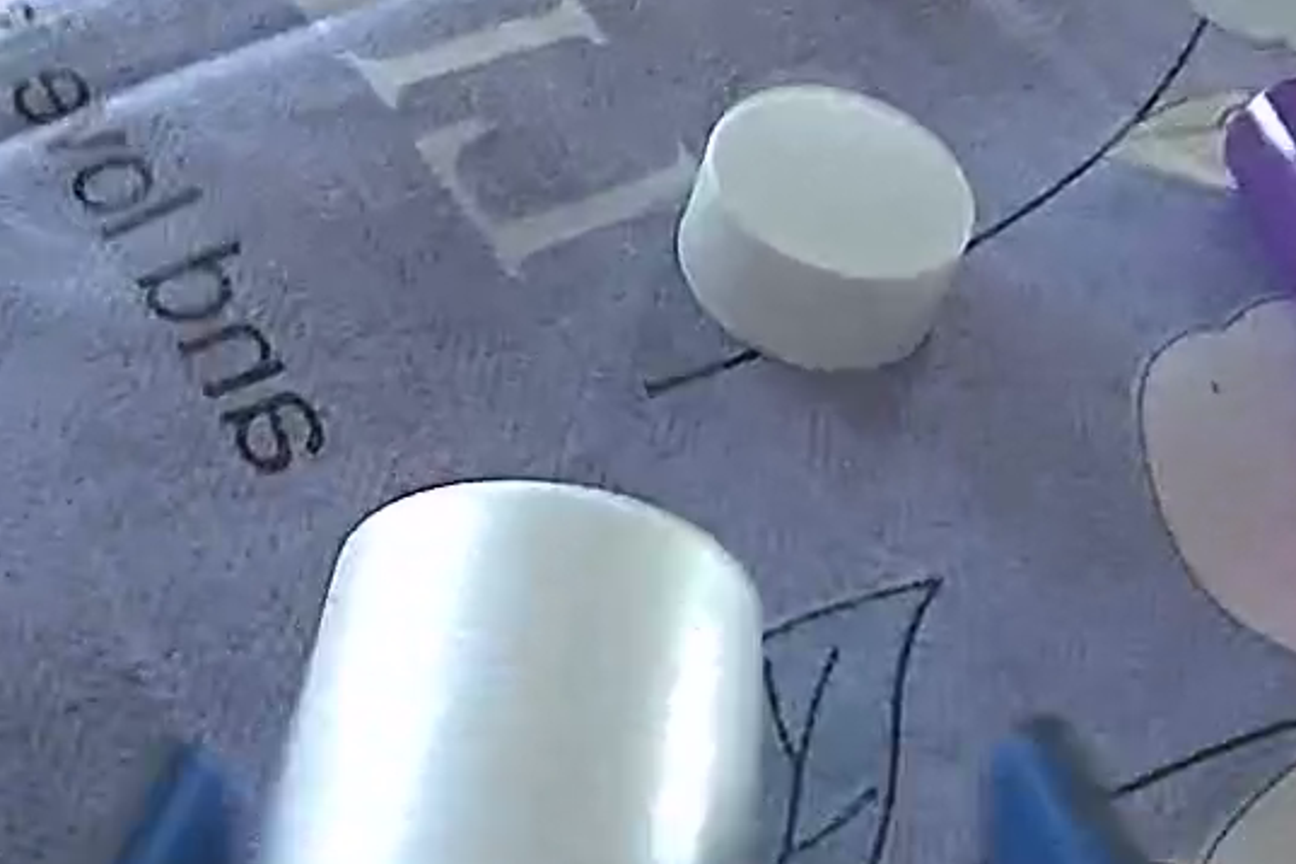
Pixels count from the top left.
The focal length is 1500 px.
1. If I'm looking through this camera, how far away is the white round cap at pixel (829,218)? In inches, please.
~6.6 in.
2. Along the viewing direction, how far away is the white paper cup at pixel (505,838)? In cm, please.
~9.2 cm.
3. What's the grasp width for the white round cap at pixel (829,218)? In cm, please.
~3.1 cm.
